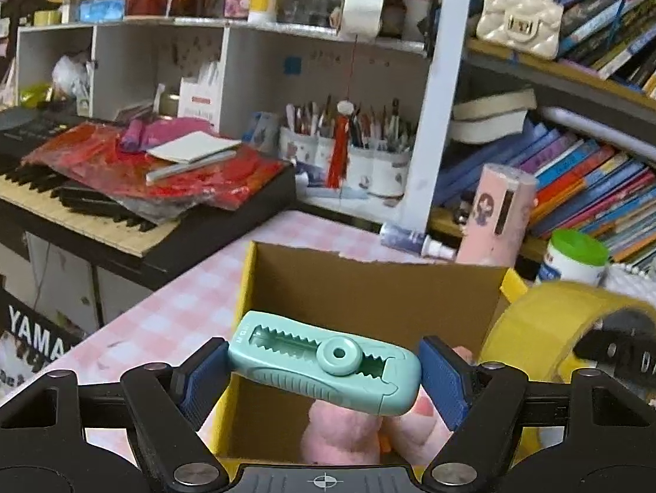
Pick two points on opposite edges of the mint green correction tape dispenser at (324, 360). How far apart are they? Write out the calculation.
Physical span ~ 2.3 cm
Edges: (315, 398), (332, 331)
Span in pixels = sqrt((332 - 315)**2 + (398 - 331)**2) = 69 px
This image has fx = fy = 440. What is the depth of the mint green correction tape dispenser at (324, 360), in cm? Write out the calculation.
Depth = focal length * physical span / span in pixels = 440 * 2.3 / 69 = 14.7 cm
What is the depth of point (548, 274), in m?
0.552
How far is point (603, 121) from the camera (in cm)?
62.6
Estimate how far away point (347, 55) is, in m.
0.926
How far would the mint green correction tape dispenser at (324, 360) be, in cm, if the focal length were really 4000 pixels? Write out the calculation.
Depth = focal length * physical span / span in pixels = 4000 * 2.3 / 69 = 133.3 cm
